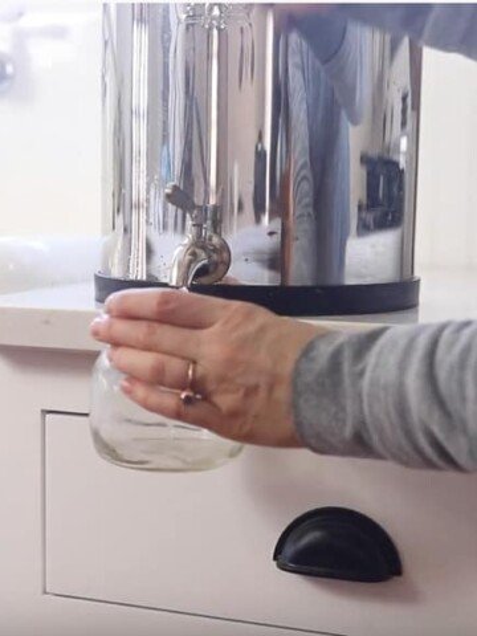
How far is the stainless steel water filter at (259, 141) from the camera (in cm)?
62.9
